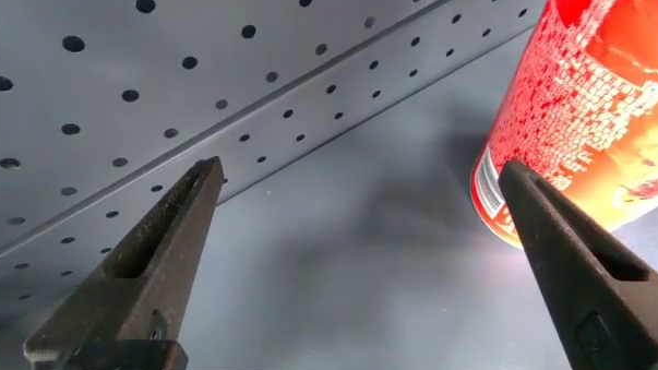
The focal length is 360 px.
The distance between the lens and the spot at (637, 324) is 0.07 meters.
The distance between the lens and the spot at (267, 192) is 0.20 meters.
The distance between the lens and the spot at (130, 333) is 0.07 meters.
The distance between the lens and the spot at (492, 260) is 0.17 meters.
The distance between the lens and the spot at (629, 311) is 0.07 meters.
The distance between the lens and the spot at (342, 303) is 0.17 meters.
